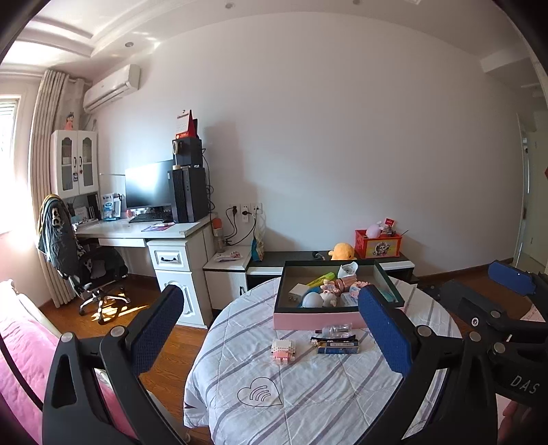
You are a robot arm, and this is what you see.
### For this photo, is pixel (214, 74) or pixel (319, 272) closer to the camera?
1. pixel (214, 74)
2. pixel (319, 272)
2

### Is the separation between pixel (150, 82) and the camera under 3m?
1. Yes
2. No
1

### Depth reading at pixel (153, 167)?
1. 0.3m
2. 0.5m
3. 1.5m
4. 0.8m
3

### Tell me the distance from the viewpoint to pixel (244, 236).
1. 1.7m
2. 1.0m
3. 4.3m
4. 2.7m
1

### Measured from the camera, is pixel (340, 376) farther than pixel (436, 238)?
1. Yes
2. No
2

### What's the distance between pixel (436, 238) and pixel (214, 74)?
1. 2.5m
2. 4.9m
1

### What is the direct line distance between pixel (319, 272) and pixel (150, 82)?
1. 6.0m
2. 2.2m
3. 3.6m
2

